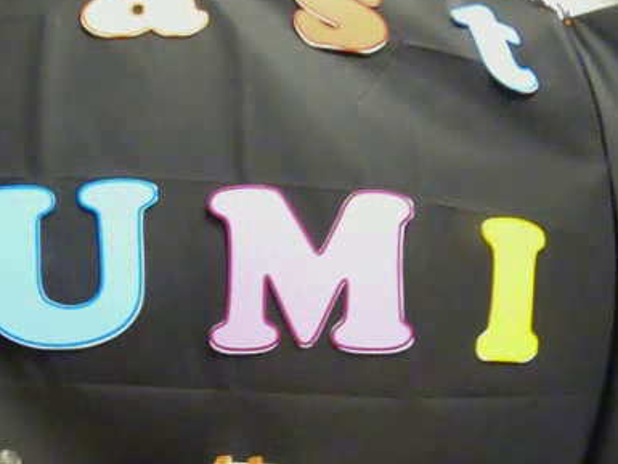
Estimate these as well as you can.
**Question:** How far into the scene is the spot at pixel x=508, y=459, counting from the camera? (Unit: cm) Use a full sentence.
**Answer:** From the viewpoint of this photo, the spot at pixel x=508, y=459 is 83.9 cm away.

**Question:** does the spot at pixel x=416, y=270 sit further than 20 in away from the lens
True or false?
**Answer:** True

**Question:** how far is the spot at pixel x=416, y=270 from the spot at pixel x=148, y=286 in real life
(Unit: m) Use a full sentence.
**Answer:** The 3D distance between the spot at pixel x=148, y=286 and the spot at pixel x=416, y=270 comes to 0.445 m.

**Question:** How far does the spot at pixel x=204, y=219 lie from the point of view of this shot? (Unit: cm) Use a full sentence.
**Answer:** Along the camera's viewing axis, the spot at pixel x=204, y=219 is 81.8 cm out.

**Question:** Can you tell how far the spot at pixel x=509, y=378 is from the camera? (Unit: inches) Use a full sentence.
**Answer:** The spot at pixel x=509, y=378 is at a depth of 33.8 in.

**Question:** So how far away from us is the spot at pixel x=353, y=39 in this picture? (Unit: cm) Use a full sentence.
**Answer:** The distance between the lens and the spot at pixel x=353, y=39 is 92.9 cm.

